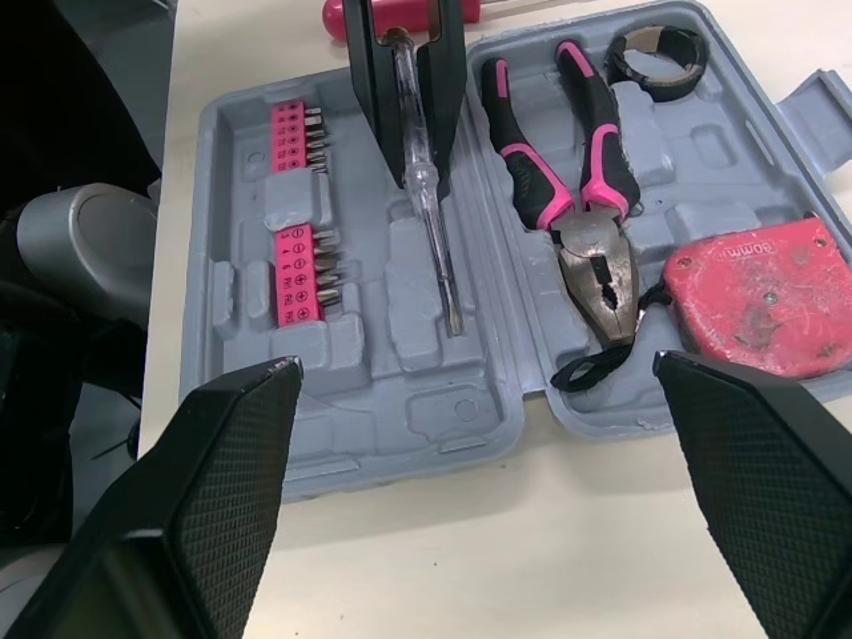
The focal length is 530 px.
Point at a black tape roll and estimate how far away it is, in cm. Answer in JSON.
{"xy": [682, 45], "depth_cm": 24.4}
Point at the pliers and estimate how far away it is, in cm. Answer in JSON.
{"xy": [595, 253], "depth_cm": 19.7}
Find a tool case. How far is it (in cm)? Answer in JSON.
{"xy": [404, 400], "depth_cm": 19.1}
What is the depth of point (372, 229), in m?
0.23
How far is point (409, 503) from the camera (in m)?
0.18
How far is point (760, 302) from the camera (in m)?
0.17
